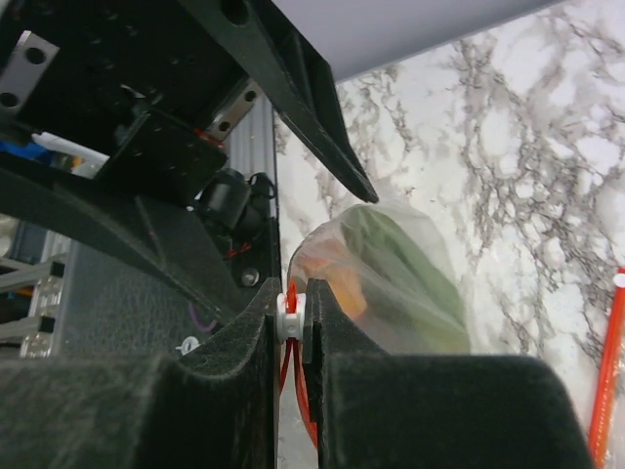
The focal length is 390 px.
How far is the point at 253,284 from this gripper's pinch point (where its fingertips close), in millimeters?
468

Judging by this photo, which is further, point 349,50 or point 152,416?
point 349,50

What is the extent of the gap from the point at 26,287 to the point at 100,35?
919 millimetres

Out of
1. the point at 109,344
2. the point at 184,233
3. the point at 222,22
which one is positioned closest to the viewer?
the point at 222,22

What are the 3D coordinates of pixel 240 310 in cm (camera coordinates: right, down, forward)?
(-3.3, 3.3, 17.3)

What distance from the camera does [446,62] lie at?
2.035 feet

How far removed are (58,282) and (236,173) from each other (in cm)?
53.1

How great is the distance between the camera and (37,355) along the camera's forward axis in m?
0.75

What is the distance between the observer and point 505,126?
1.781 ft

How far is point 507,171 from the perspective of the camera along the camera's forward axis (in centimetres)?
51.9

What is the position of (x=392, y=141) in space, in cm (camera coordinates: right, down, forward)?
(12.3, -15.0, 60.7)

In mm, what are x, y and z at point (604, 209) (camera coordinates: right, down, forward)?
(348, -32, 457)

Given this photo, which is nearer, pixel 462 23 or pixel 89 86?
pixel 89 86

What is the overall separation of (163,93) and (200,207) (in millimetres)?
370

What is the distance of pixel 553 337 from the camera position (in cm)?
43.1

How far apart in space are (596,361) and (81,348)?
799 millimetres

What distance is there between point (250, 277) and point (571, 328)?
0.43 metres

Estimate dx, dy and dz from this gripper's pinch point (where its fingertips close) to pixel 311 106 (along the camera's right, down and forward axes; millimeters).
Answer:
(6, -69, 1)

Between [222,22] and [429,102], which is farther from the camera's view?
[429,102]

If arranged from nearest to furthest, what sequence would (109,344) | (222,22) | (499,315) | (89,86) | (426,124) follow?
(222,22) → (89,86) → (499,315) → (426,124) → (109,344)

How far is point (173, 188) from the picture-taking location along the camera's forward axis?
193mm

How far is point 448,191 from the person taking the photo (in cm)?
54.1

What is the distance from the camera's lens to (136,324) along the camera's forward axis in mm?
676

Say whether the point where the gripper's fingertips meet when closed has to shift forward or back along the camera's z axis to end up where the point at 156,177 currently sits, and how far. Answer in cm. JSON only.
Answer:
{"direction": "forward", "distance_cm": 3.5}

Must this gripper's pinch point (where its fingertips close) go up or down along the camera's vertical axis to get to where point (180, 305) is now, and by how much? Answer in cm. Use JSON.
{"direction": "down", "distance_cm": 9.9}

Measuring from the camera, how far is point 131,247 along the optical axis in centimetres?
15.2

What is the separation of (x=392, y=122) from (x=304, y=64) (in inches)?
18.78
